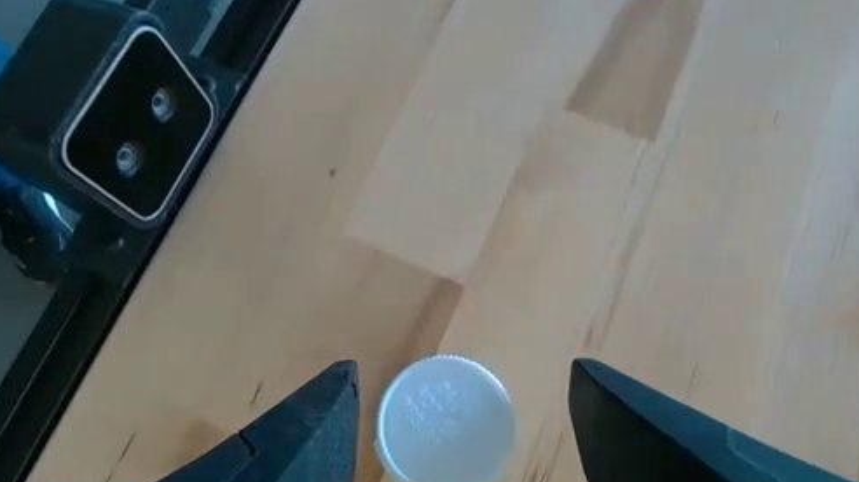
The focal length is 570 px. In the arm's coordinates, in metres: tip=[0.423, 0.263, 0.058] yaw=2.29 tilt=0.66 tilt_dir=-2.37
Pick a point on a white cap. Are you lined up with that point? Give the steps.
White cap: at (446, 426)
Where the gripper would land, going straight down: (474, 380)
Gap right in the picture ≈ -0.005 m
Gap up in the picture ≈ -0.009 m
Picture right, in the arm's axes = (cos(yaw), sin(yaw)) = (cos(2.29), sin(2.29)) = (-0.659, 0.752)
Picture up, in the arm's axes = (-sin(yaw), cos(yaw)) = (-0.752, -0.659)
Move = gap right × picture right + gap up × picture up = -0.005 × (-0.659, 0.752) + (-0.009) × (-0.752, -0.659) = (0.010, 0.002) m
New position = tip + move = (0.423, 0.263) + (0.010, 0.002) = (0.433, 0.265) m
Length of the move = √(0.010² + 0.002²) = 0.010 m
Lined up (within 0.02 m)? 0.010 < 0.02, so yes
